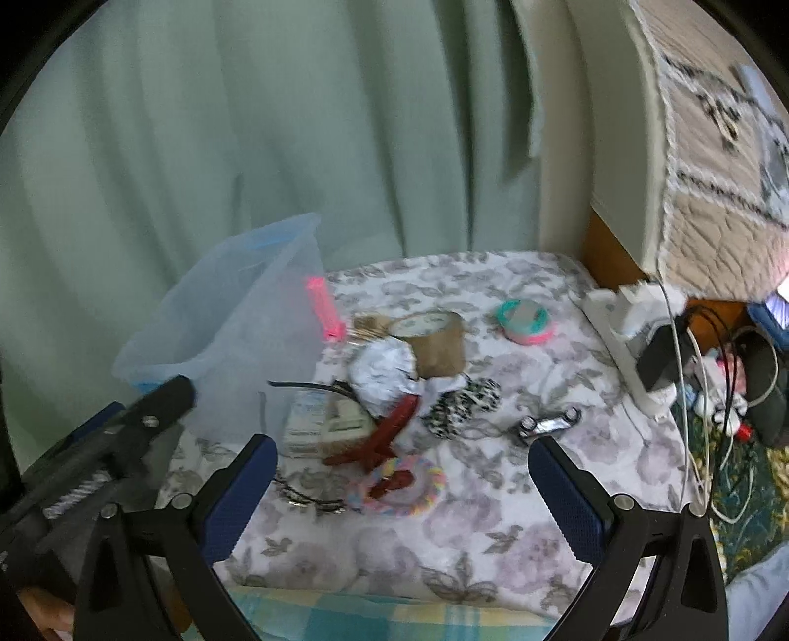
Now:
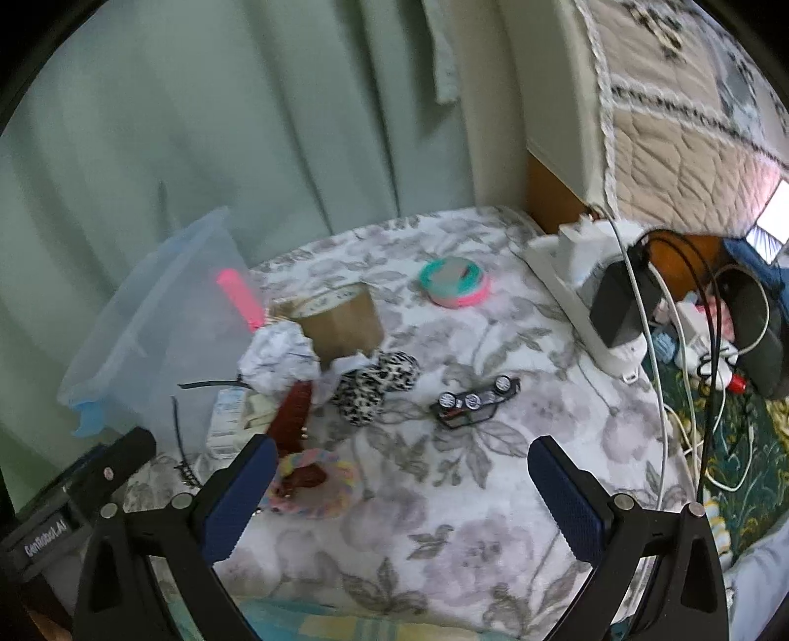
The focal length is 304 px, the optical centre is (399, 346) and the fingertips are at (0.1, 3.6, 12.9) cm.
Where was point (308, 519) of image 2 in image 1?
[392, 518]
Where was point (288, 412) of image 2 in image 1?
[394, 421]
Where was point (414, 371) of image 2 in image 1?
[500, 396]
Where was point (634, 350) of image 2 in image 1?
[666, 396]
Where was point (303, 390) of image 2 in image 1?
[410, 402]
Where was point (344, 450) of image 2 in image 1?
[429, 458]
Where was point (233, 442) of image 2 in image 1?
[317, 442]
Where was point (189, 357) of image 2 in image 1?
[270, 356]
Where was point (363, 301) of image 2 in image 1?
[455, 329]
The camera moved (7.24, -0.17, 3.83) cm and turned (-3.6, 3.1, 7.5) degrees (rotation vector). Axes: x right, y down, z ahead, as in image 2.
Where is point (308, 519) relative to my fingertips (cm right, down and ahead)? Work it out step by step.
Same point in image 1: (392, 518)
Lens distortion: too large to triangulate
Estimated depth ≈ 21.0 cm
Right of the camera ≈ -7.4 cm
Down from the camera ≈ 14.2 cm
From the fingertips = (right, down, depth) − fingertips = (-7.4, 14.2, 21.0) − (0.1, 3.6, 12.9) = (-7.5, 10.6, 8.1) cm
Between the fingers? no
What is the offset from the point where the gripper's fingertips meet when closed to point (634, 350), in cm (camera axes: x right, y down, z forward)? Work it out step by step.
Same point in image 1: (666, 396)
Lens distortion: too large to triangulate
Estimated depth ≈ 20.4 cm
Right of the camera ≈ 20.3 cm
Down from the camera ≈ 0.4 cm
From the fingertips = (right, down, depth) − fingertips = (20.3, 0.4, 20.4) − (0.1, 3.6, 12.9) = (20.2, -3.2, 7.5) cm
Between the fingers? no
